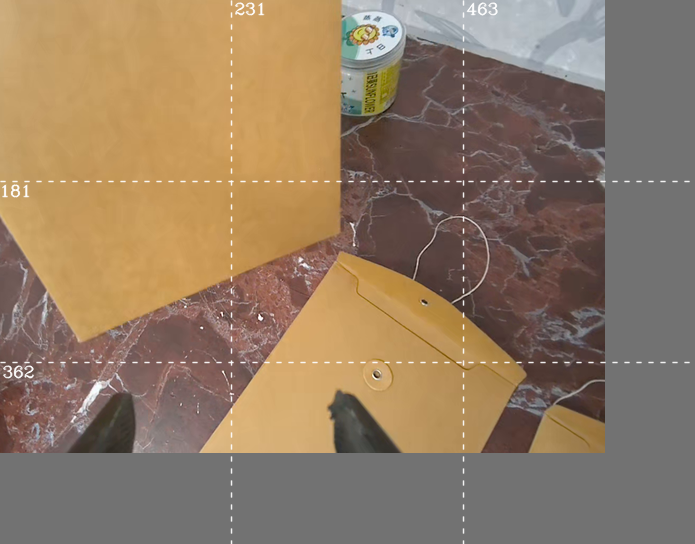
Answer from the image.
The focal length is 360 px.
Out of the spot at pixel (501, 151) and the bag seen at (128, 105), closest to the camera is the bag seen at (128, 105).
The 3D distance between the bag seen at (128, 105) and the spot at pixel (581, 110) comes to 19.3 in.
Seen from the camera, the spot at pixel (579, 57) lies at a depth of 19.1 in.
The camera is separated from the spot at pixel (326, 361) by 14.0 in.
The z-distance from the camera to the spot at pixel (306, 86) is 6.7 in.
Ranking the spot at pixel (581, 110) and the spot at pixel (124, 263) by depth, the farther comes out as the spot at pixel (581, 110).
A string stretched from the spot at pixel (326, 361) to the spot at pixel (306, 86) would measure 10.2 in.
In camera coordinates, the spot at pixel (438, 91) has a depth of 19.0 in.
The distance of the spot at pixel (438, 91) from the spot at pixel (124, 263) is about 17.4 in.
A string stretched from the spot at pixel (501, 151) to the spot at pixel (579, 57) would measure 6.3 in.
